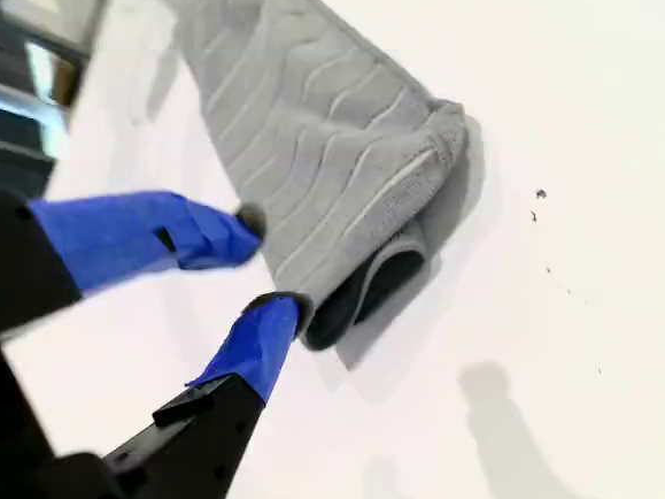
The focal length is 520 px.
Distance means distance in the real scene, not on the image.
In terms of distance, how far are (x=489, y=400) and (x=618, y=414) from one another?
0.147 ft

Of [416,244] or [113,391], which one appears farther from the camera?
[113,391]

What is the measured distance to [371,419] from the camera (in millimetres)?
237

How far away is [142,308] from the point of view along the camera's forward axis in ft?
1.50

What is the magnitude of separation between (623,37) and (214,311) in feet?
0.94

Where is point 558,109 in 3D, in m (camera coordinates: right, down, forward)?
(0.084, -0.052, 0.193)

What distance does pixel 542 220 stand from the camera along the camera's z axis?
0.19 meters

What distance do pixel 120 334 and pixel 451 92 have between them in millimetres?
388

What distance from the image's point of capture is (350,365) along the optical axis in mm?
252

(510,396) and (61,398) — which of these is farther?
(61,398)

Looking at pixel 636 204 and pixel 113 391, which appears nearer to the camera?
pixel 636 204

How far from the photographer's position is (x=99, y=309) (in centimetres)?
53.6

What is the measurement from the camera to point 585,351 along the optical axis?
6.88 inches

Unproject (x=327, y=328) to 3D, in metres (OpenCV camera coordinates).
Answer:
(-0.002, 0.034, 0.223)

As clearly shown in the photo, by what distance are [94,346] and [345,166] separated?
1.356ft

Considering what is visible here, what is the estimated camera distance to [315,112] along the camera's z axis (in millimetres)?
263

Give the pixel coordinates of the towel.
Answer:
(306, 127)

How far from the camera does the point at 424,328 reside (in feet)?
0.74
